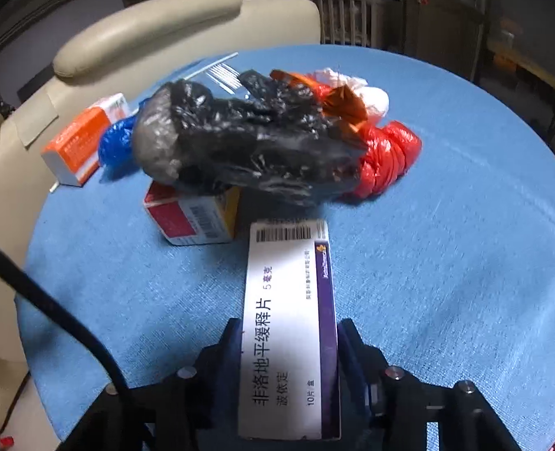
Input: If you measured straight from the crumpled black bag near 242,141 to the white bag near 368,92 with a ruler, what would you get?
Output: 0.125 m
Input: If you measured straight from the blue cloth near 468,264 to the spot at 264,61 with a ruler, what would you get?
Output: 0.544 m
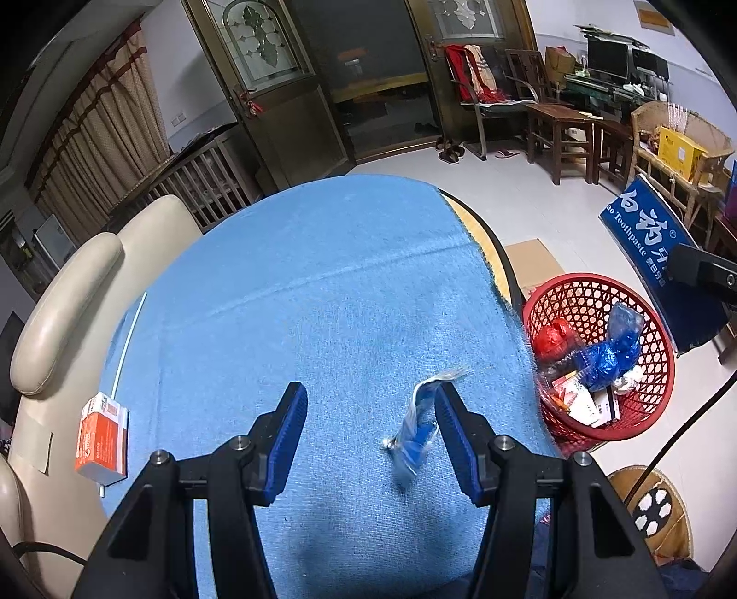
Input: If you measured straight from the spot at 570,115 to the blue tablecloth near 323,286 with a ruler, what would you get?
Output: 2.015 m
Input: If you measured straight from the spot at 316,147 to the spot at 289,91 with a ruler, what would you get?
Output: 0.570 m
